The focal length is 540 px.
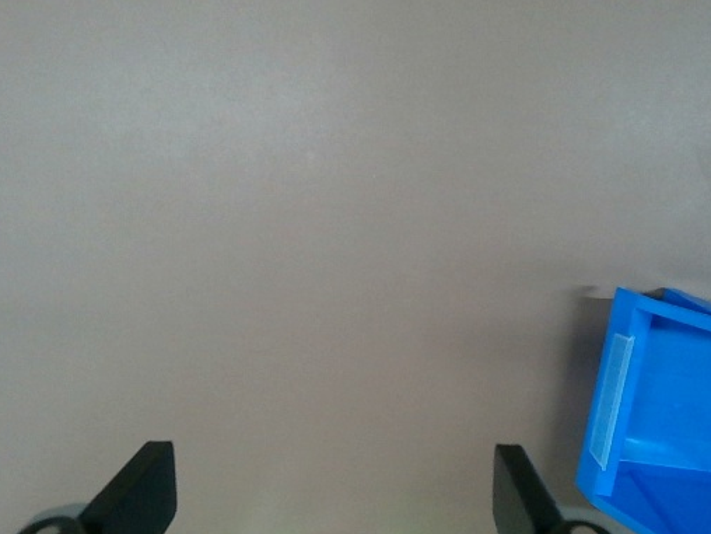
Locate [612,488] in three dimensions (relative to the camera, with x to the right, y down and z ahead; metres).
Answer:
(0.286, 0.247, 0.590)

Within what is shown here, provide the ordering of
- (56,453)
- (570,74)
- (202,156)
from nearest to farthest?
(570,74) → (202,156) → (56,453)

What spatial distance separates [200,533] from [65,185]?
1.551 feet

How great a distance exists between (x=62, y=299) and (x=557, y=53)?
645 millimetres

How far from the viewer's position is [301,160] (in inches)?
24.38

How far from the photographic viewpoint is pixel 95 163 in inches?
25.29

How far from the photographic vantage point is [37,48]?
0.63 m

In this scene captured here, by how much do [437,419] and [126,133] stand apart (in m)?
0.50

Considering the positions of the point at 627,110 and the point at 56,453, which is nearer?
the point at 627,110

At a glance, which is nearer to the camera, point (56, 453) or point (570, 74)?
point (570, 74)

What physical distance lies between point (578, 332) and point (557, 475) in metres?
0.18

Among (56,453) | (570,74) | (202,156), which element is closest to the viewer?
(570,74)

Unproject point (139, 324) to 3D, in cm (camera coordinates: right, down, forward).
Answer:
(-26.6, 7.1, 67.1)

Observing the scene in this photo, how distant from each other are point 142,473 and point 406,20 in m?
0.56

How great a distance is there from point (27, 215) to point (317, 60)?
39.5 cm

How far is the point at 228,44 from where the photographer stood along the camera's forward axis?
0.60 metres

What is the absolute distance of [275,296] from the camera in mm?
650

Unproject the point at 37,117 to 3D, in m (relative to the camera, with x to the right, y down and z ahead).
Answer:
(-0.372, -0.175, 0.640)

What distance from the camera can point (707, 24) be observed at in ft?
1.82

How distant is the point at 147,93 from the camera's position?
2.043ft

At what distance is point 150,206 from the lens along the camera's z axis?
2.116 ft

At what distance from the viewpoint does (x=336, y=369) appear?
0.66 metres

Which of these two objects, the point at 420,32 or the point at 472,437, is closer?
the point at 420,32
